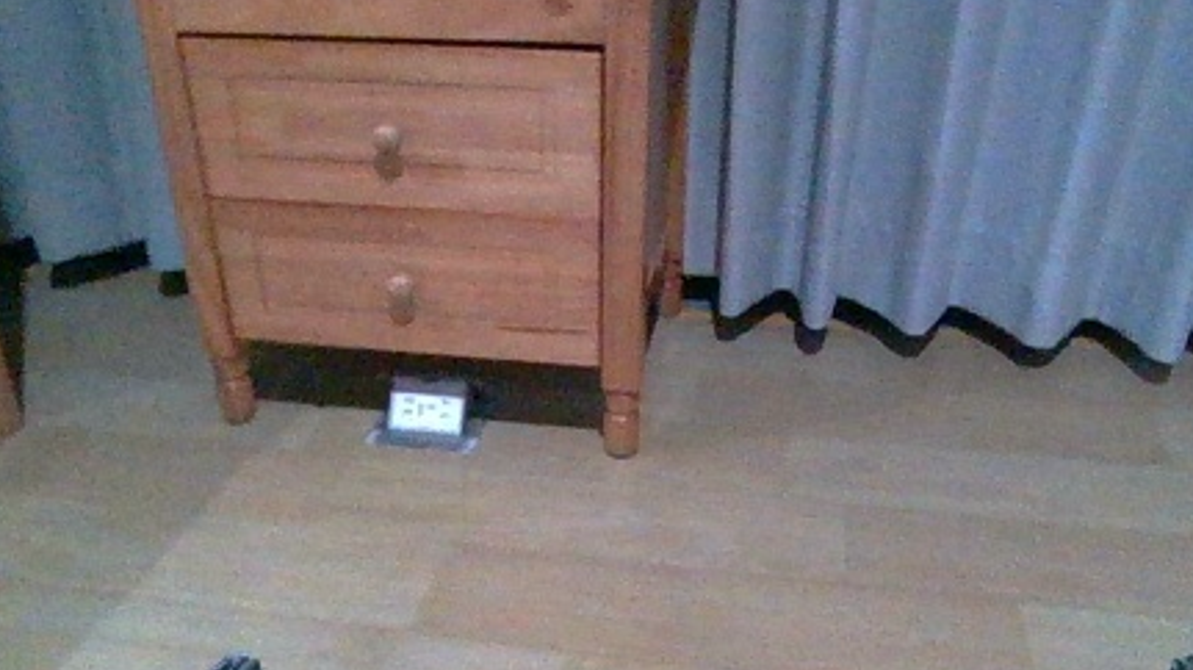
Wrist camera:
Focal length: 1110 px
> What's the drawer at (305, 120)'s width?
134 mm
> How long is the drawer at (305, 120) physically?
355 mm
